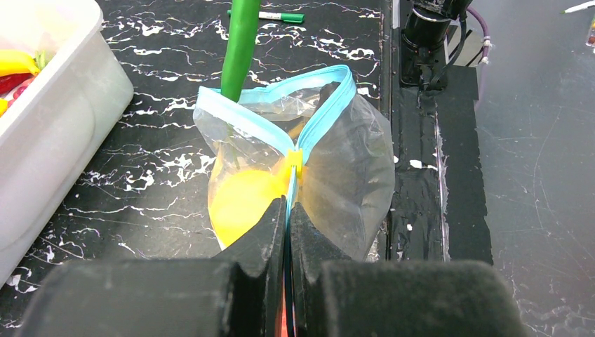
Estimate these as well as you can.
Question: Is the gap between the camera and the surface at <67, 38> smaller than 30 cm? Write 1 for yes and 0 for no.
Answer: 0

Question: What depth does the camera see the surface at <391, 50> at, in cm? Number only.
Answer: 49.6

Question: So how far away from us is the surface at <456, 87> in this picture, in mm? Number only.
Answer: 456

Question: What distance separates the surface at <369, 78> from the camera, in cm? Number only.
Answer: 47.3

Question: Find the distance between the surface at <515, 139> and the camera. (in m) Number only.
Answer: 0.416

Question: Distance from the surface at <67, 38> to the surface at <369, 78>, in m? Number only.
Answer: 0.452

